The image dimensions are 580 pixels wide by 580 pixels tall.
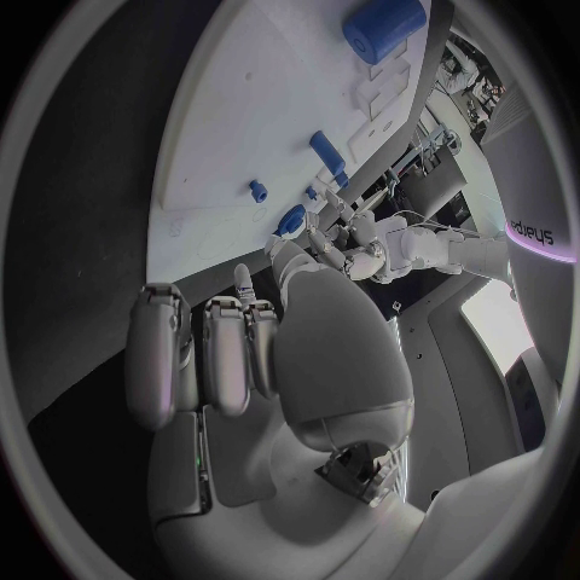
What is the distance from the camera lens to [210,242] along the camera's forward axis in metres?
0.18

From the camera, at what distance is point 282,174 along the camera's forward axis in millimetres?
155

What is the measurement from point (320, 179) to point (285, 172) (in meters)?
0.11

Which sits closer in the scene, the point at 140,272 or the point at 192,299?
the point at 140,272

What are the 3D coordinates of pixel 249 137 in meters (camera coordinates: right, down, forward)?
(-0.024, -0.081, 0.088)

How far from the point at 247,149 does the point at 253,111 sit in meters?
0.02

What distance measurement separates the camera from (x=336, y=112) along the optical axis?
0.404ft

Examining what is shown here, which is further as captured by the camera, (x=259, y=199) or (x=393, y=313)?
(x=393, y=313)

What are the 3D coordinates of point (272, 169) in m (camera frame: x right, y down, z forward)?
(-0.012, -0.089, 0.136)

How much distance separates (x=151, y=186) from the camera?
0.08 meters

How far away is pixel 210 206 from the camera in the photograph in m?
0.11

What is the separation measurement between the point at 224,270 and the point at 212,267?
0.04 meters

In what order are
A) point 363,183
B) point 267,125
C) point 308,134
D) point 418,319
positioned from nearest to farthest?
point 267,125
point 308,134
point 363,183
point 418,319

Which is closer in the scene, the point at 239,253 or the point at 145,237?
the point at 145,237

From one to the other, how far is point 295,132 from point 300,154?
0.03m

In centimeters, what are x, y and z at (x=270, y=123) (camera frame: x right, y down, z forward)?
(-1.1, -9.1, 8.9)

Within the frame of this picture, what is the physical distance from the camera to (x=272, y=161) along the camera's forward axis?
0.12m

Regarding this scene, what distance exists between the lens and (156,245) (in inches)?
4.52

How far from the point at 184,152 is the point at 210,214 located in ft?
0.26

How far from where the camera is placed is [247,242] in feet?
0.83

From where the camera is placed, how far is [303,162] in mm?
163

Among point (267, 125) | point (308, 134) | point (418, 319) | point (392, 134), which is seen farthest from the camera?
point (418, 319)

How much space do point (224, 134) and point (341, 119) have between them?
5.56 inches
